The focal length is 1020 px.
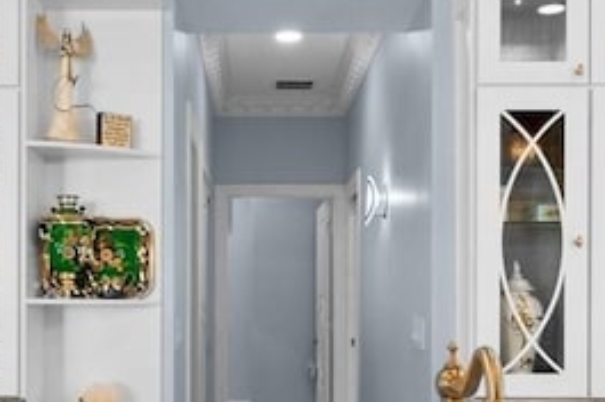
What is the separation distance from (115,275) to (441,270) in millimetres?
1091

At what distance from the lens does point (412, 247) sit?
4.19 metres

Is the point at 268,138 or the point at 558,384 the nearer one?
the point at 558,384

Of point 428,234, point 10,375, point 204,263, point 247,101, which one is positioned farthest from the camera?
point 247,101

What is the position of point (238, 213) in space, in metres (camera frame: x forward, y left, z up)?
(8.71, 0.55, -0.11)

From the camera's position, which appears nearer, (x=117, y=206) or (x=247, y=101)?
(x=117, y=206)

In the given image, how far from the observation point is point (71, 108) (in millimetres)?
3374

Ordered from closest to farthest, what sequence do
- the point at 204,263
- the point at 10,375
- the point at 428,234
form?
the point at 10,375 → the point at 428,234 → the point at 204,263

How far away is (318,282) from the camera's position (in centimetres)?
807

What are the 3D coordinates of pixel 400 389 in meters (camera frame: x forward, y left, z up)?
(4.57, -0.44, -0.85)

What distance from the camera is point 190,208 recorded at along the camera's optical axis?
461cm

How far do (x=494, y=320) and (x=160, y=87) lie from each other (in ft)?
4.51

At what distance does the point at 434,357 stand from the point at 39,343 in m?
1.36

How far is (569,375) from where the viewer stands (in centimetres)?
306

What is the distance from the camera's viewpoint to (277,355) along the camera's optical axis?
8.42 metres

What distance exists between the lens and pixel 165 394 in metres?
3.43

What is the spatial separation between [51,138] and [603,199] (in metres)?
1.73

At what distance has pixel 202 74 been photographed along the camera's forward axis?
5.62 m

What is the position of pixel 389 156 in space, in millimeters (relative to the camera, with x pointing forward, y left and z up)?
(4973, -411, 207)

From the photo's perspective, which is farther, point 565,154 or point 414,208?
point 414,208

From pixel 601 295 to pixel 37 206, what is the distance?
181 centimetres

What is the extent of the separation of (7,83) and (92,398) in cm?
105

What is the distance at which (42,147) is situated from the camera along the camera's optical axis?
323cm
